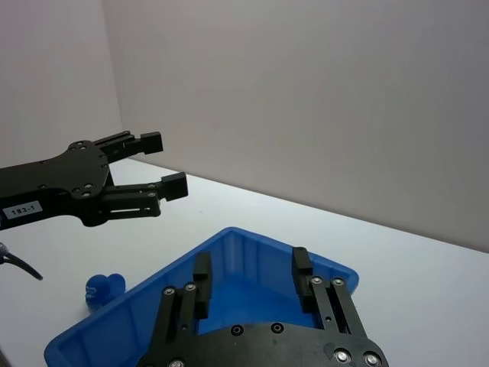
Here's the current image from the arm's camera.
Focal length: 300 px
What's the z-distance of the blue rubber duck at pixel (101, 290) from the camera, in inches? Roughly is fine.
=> I'd estimate 14 inches.
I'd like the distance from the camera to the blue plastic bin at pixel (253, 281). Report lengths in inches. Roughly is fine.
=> The camera is 16 inches from the blue plastic bin at pixel (253, 281).
